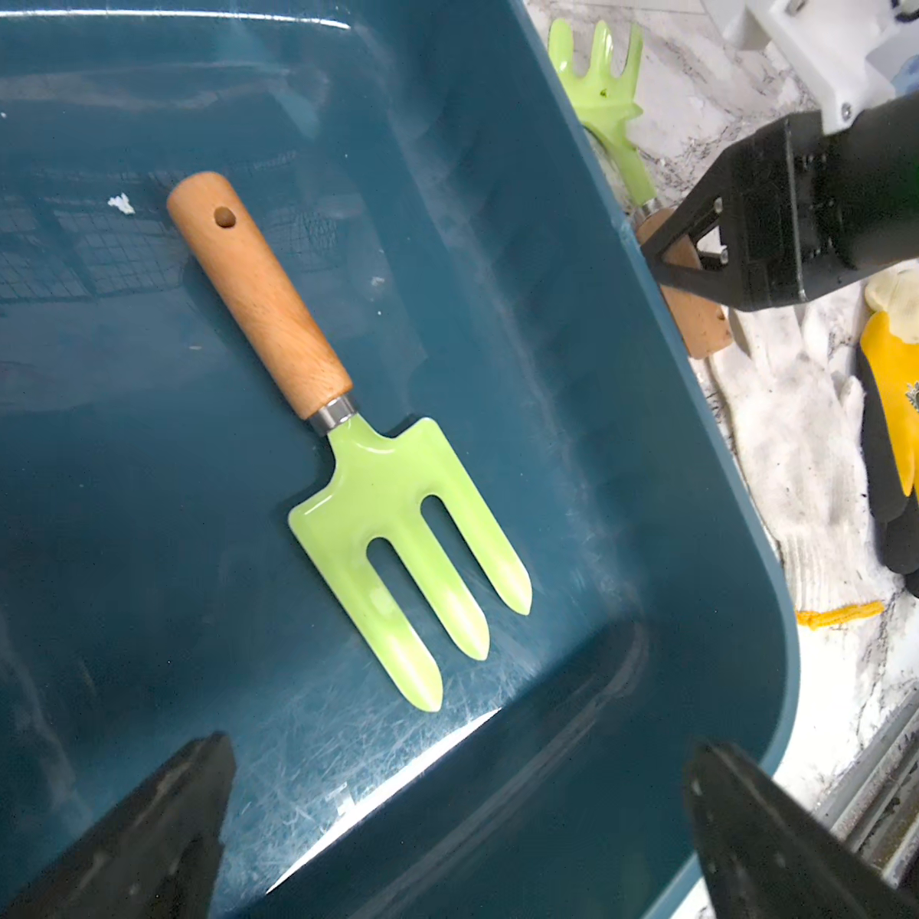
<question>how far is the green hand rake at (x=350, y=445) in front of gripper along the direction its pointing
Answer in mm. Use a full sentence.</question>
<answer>Looking down the gripper's axis, the fingertips are behind the green hand rake at (x=350, y=445) by 118 mm.</answer>
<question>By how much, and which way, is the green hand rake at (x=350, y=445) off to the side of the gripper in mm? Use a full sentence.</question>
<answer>The lateral move that lines the hand up with the green hand rake at (x=350, y=445) is 40 mm to the left.</answer>
